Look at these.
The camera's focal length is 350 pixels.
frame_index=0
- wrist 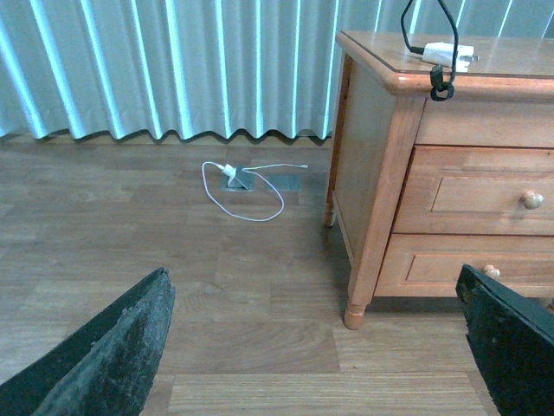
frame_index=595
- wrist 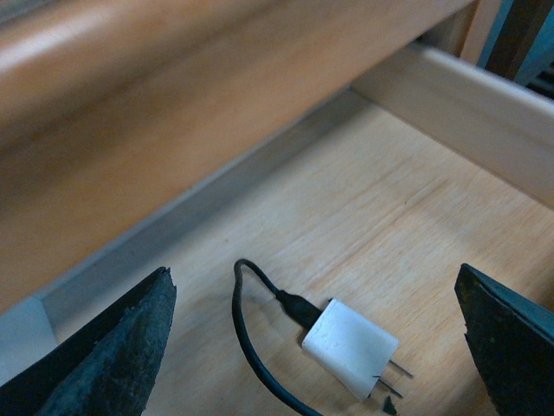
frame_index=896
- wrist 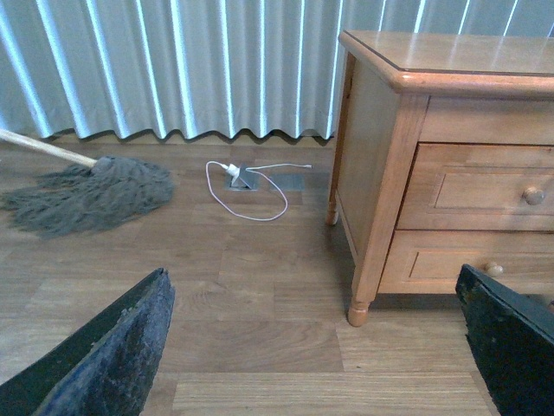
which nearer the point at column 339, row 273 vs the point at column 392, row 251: point at column 392, row 251
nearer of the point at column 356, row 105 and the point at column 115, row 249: point at column 356, row 105
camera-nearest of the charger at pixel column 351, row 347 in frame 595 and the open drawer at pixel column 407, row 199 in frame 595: charger
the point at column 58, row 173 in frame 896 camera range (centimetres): 118.3
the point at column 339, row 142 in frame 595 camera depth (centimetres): 37.3
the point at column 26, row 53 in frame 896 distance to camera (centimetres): 123.0
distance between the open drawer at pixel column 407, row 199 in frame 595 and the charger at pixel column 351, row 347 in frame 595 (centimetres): 15.6
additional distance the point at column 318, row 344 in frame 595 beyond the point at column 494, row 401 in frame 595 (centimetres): 14.4
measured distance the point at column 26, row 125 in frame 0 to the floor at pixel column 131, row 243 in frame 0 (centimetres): 86.9
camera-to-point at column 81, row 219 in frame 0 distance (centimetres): 99.3
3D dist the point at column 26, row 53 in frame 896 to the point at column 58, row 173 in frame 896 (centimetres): 46.1
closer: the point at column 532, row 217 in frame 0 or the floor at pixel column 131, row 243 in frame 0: point at column 532, row 217 in frame 0
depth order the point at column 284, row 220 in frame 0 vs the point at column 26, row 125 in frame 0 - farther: point at column 26, row 125 in frame 0
